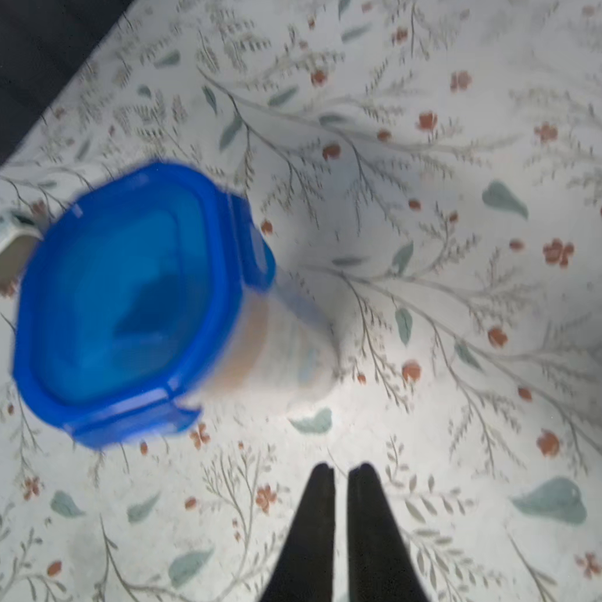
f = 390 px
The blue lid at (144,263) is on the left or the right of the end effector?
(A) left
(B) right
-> A
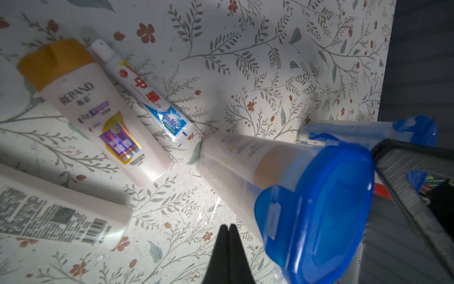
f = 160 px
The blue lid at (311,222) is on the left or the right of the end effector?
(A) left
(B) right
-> B
